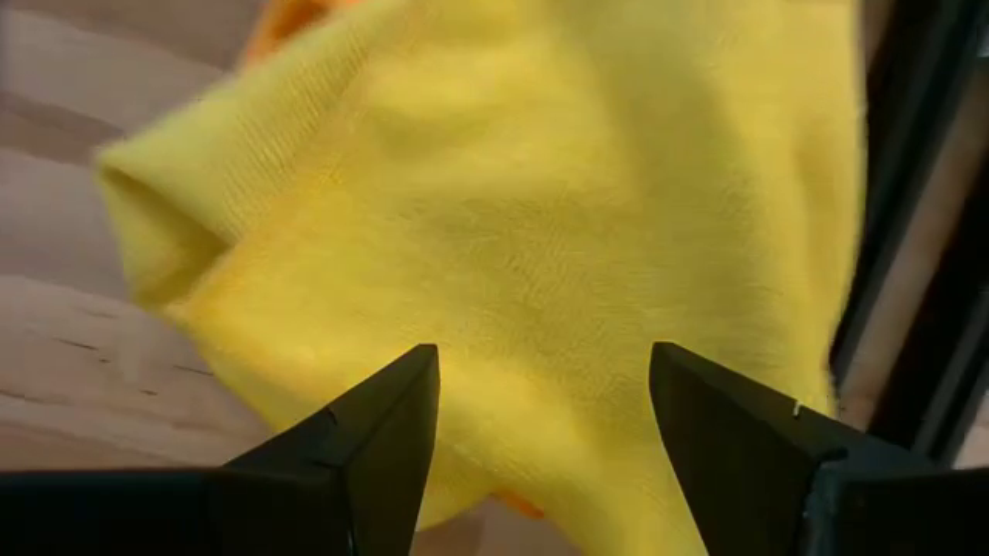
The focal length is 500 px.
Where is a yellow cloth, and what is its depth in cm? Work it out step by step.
Location: (526, 201)
Opposite edges: (127, 278), (850, 278)
Span in pixels = 850 - 127 = 723 px
Real span ≈ 23.3 cm
Depth = focal length * real span / span in pixels = 500 * 23.3 / 723 = 16.1 cm
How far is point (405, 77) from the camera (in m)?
0.15
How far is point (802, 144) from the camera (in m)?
0.16
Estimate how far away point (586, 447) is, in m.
0.17
